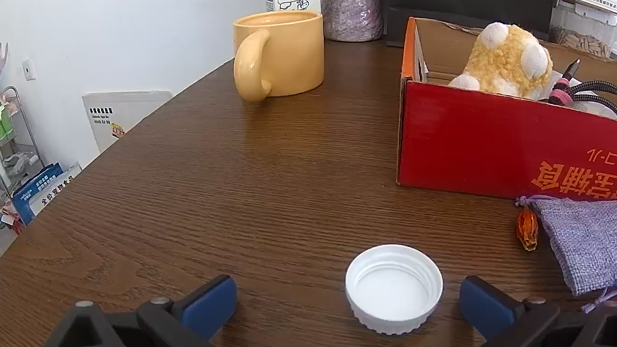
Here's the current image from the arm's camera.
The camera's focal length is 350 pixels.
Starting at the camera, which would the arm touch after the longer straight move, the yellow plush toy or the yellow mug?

The yellow mug

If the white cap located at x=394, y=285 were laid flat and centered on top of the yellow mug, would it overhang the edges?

No

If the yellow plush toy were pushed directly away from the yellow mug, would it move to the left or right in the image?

Right

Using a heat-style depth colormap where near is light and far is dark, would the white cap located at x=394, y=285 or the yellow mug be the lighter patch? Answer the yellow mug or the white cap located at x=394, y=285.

The white cap

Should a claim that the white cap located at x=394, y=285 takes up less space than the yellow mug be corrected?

No

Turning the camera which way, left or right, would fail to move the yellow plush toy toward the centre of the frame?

Left

